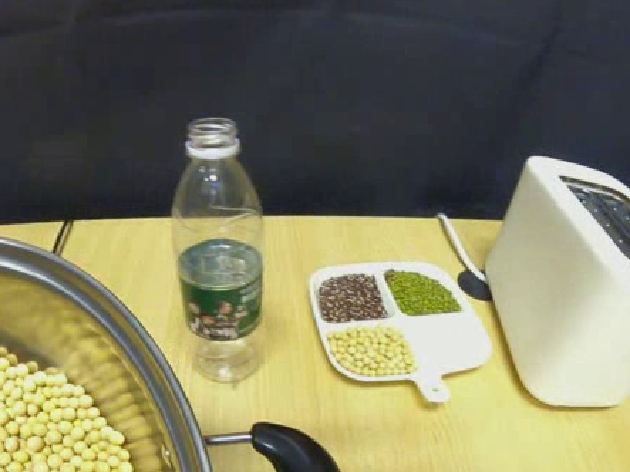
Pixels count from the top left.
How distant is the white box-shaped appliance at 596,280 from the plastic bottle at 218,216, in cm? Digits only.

26.8

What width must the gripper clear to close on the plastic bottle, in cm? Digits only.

5.6

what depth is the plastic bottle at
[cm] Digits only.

26.9

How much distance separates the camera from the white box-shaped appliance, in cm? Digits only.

25.4

